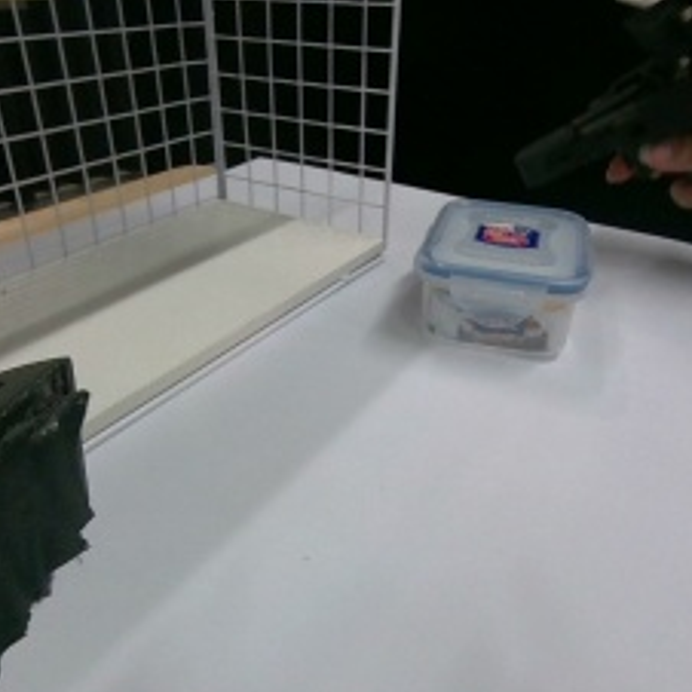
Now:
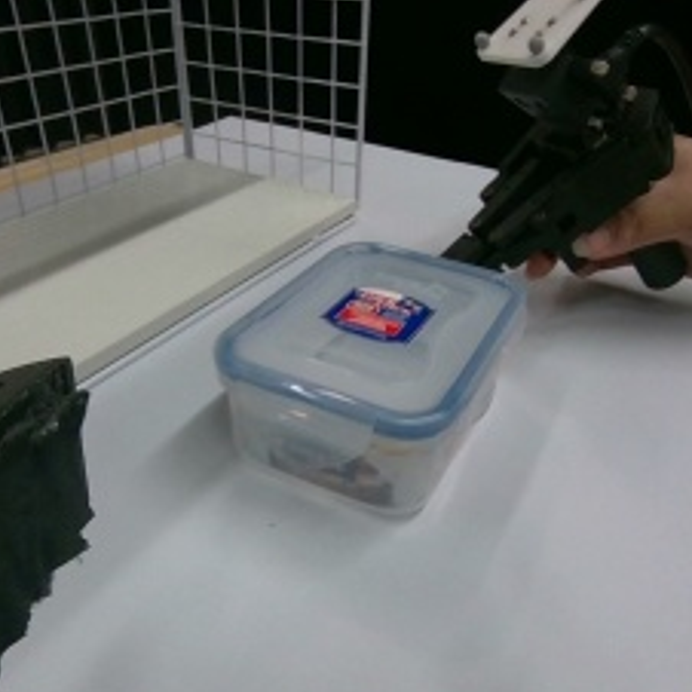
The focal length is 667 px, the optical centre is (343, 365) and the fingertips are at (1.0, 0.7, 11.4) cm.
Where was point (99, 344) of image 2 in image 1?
[124, 391]
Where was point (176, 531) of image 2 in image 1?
[211, 564]
